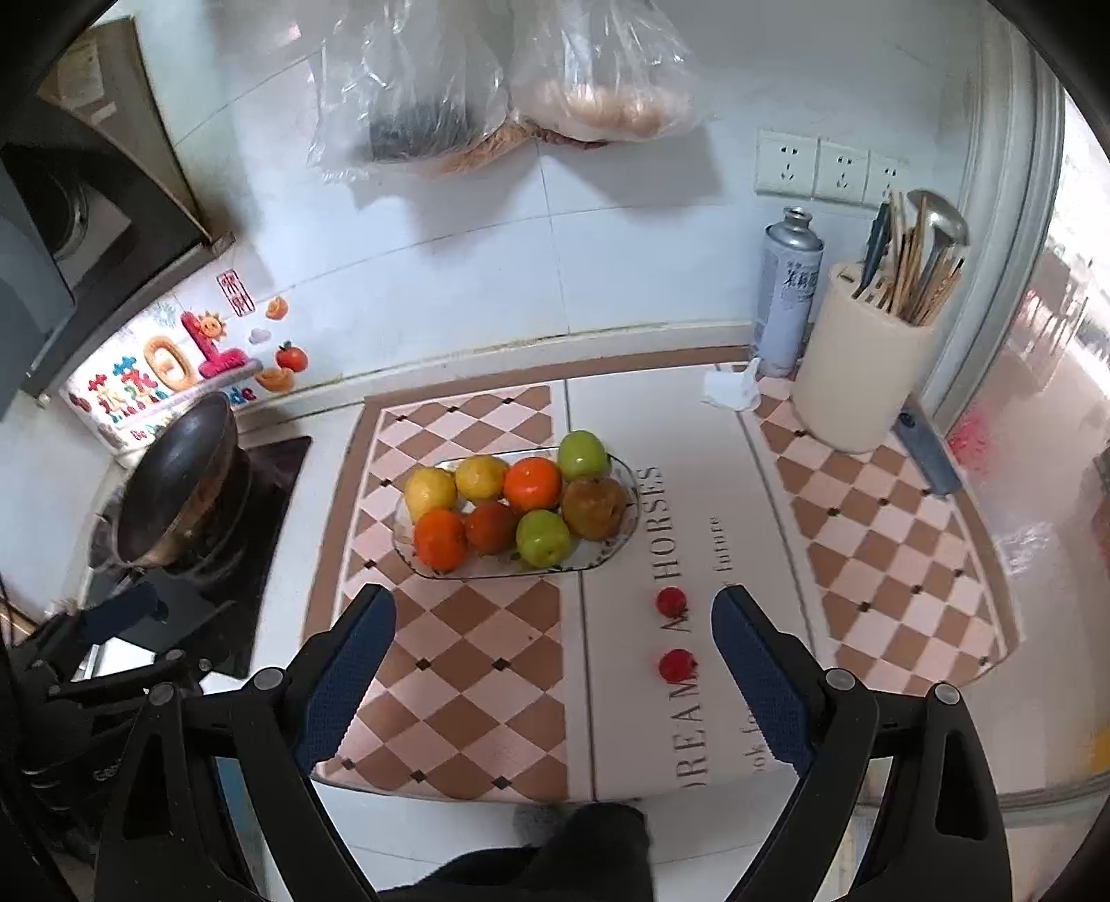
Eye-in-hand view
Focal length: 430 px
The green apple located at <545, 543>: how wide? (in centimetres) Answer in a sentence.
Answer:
Edge to edge, the green apple located at <545, 543> spans 5.3 cm.
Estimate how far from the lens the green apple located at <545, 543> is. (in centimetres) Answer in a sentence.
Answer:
The green apple located at <545, 543> sits 40.3 cm from the camera.
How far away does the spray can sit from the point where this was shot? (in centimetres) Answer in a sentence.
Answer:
From the lens, the spray can is about 40.3 cm away.
